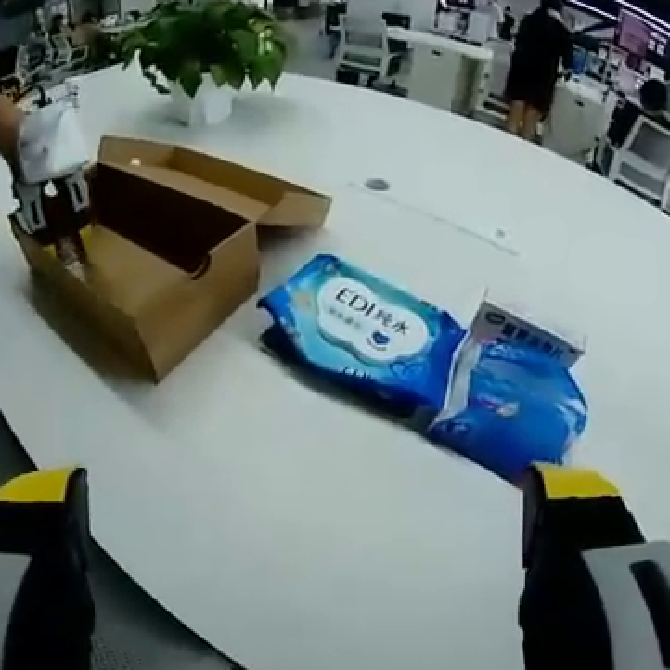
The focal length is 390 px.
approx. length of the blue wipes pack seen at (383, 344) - 176 mm
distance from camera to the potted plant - 636 mm
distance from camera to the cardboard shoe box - 426 mm
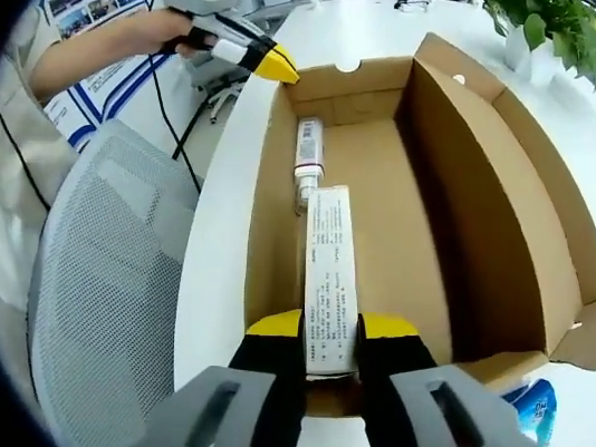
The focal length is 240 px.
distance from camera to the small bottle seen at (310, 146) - 239 mm
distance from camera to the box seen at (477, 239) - 148 mm
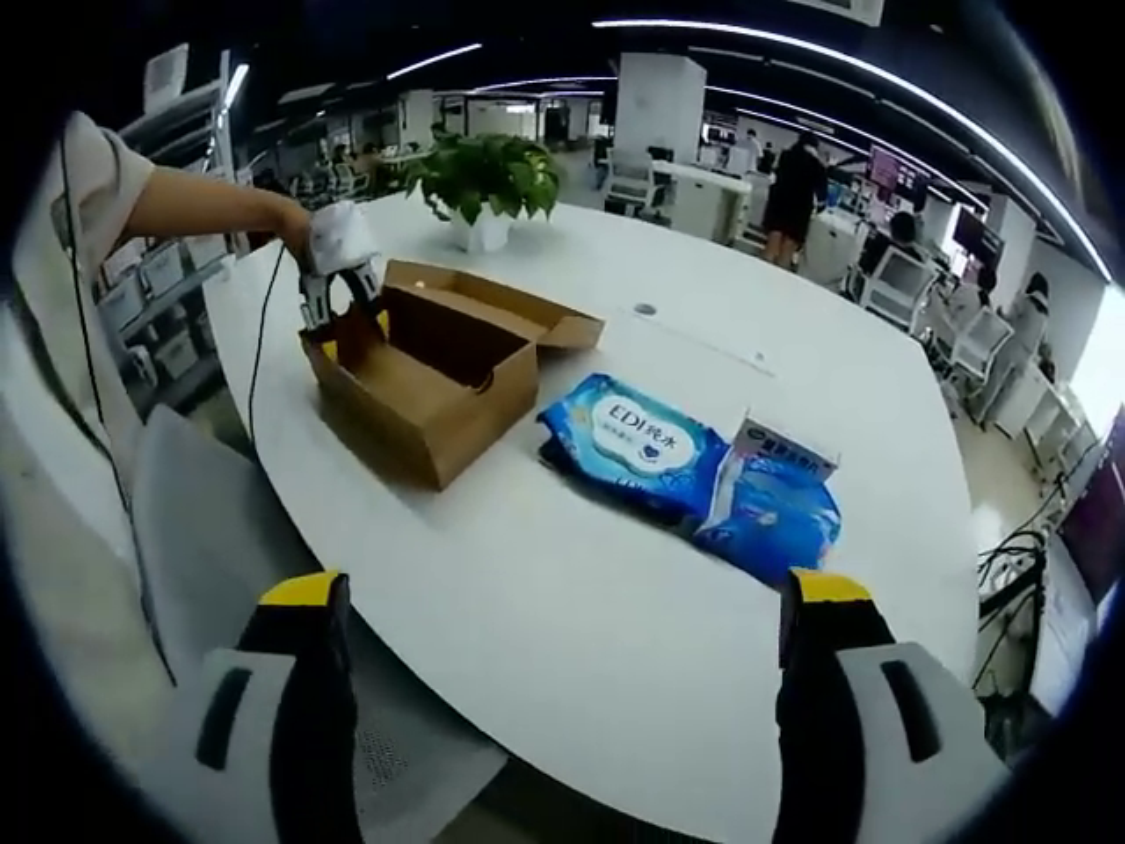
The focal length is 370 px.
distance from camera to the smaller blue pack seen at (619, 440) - 352 mm
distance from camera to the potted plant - 649 mm
